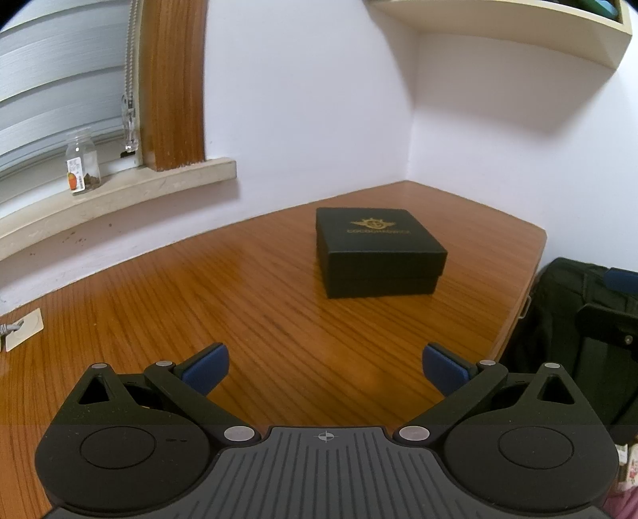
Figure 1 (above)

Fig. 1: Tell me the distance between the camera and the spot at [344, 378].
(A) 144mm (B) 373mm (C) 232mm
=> (C) 232mm
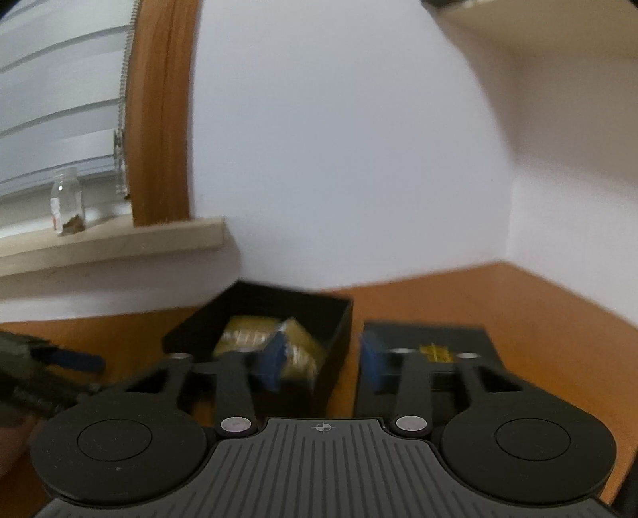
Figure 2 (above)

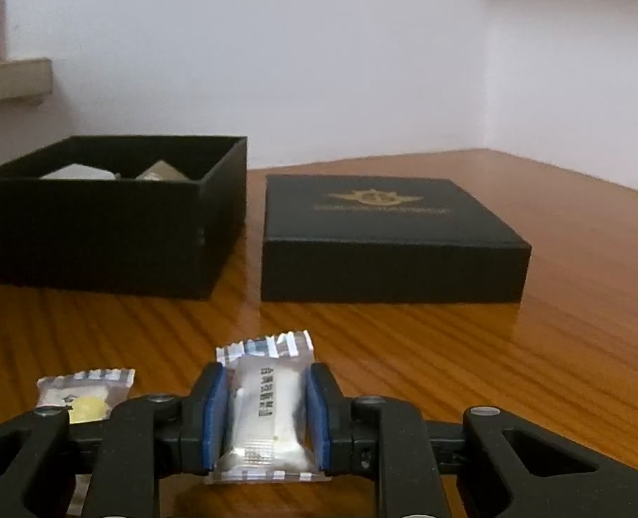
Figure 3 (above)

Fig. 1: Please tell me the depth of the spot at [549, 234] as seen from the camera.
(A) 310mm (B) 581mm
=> (B) 581mm
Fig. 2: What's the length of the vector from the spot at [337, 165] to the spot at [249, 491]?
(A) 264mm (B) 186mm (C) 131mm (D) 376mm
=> (D) 376mm
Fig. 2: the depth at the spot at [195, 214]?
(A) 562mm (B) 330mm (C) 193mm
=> (B) 330mm
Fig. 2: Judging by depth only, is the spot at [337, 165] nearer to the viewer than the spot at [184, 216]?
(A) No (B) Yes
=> (A) No
